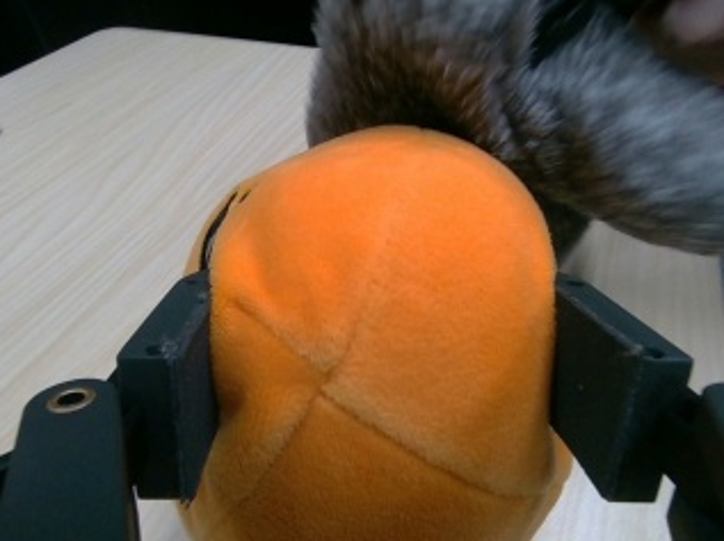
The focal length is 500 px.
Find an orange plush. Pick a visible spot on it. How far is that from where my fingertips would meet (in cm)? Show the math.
Where the fingertips would meet: at (375, 300), depth ~ 11.4 cm
Orange plush: at (377, 249), depth ~ 8.4 cm
Ahead = object depth - fingertip depth = 8.4 - 11.4 = -3.0 cm
Right of the fingertips ~ -0.2 cm
Down from the fingertips ~ -1.0 cm
Straight-line distance = sqrt(ahead**2 + right**2 + down**2) = sqrt((-3.0)**2 + (-0.2)**2 + (-1.0)**2) = 3.2 cm
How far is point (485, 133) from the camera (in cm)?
12.8
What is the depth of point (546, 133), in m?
0.13
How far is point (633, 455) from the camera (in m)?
0.07
